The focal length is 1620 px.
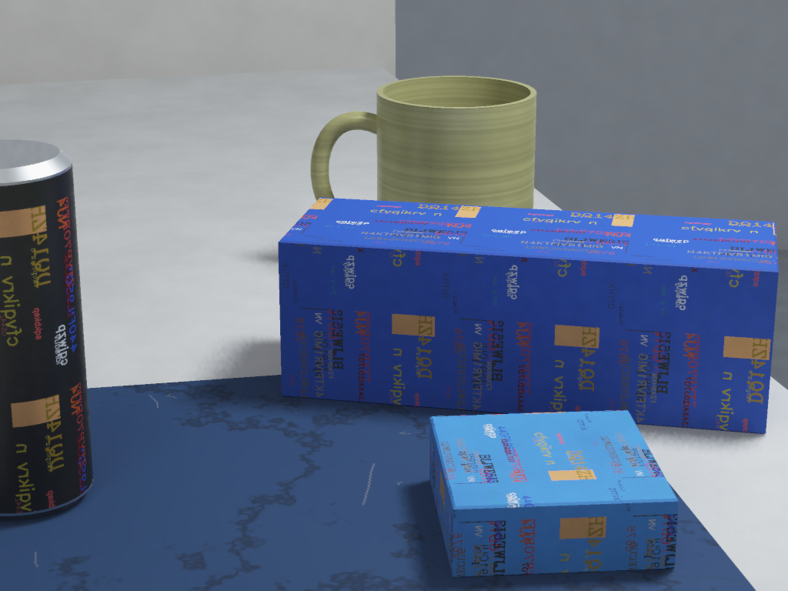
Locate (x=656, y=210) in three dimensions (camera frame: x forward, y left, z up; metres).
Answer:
(3.443, -0.557, 0.180)

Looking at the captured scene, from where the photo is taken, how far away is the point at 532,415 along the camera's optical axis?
62.7cm

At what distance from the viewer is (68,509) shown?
612mm

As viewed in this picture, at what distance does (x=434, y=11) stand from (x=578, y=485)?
290.1 centimetres

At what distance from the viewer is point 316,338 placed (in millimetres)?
704

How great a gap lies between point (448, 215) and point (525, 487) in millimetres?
194

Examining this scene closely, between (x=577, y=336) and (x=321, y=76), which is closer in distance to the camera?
(x=577, y=336)

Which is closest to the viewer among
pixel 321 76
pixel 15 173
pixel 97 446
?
pixel 15 173

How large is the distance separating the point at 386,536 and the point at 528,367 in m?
0.128

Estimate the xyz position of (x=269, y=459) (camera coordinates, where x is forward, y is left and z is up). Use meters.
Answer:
(0.654, 0.050, -0.066)

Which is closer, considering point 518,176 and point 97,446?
point 97,446

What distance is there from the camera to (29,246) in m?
0.569

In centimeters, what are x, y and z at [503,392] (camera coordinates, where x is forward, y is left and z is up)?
(69.4, -4.7, -4.2)

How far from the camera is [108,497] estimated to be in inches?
24.46

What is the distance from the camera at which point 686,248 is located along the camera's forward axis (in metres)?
0.682

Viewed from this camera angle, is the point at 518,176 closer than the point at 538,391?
No

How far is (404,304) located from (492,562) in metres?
0.160

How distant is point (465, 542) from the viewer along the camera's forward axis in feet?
1.826

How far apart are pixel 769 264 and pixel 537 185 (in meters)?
2.825

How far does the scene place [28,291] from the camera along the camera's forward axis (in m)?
0.573

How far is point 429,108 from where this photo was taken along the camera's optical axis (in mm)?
815

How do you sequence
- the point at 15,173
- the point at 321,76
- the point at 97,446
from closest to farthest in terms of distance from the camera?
the point at 15,173 → the point at 97,446 → the point at 321,76

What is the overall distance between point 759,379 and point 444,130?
22.6cm
